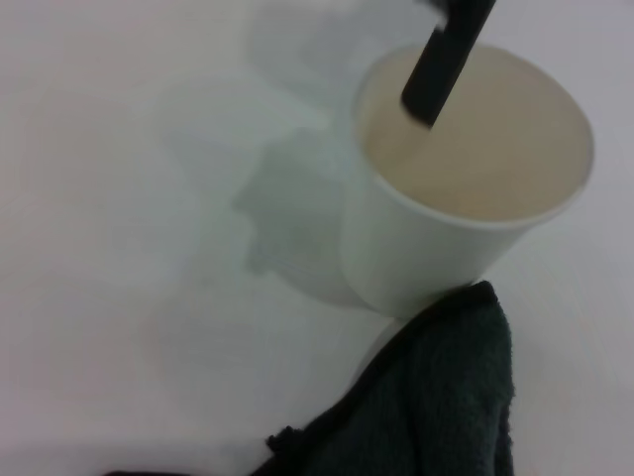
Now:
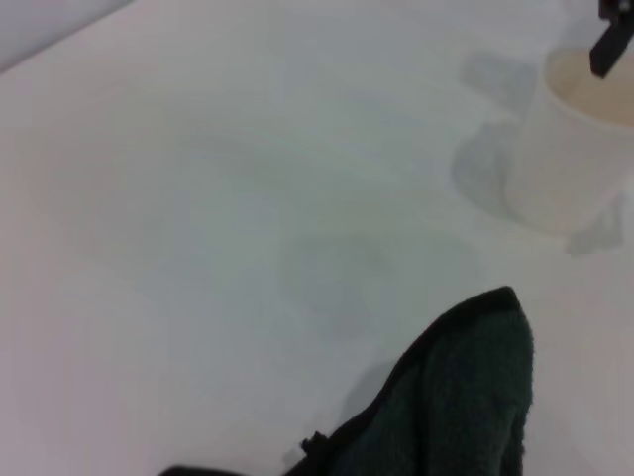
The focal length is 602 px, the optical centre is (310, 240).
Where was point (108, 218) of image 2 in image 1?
out of view
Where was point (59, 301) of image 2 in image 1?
out of view
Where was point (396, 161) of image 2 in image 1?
[172, 229]
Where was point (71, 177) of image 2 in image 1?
out of view
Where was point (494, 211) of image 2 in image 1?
[325, 288]
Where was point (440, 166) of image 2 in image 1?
[240, 222]
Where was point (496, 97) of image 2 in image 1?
[311, 76]
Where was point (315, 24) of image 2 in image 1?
out of view
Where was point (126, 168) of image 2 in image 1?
out of view
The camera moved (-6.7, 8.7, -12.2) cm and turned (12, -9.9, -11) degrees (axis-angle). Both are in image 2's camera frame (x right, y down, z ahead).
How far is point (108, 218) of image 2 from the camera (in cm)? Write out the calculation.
In image 1: out of view, so can't triangulate
Depth ≈ 30.7 cm
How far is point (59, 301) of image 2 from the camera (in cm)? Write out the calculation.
In image 1: out of view, so can't triangulate
Depth ≈ 27.2 cm
